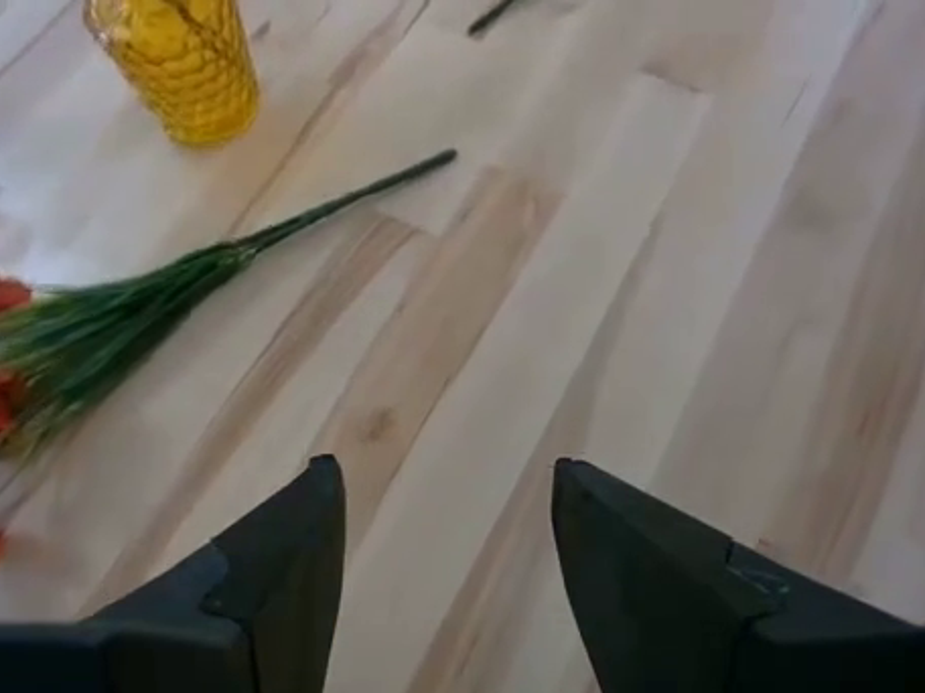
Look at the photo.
Operator: how much do we shift the wrist sideways to center the fingers on the red-orange flower located at 1,292
Robot: 20.5 centimeters left
Operator: Is the yellow vase less than 18 centimeters from where the fingers end? Write 1 for yes and 0 for no.
Robot: 0
Operator: Going 50 centimeters along the direction the fingers point: short of the red-orange flower located at 1,292 still? Write 1 for yes and 0 for no.
Robot: 0
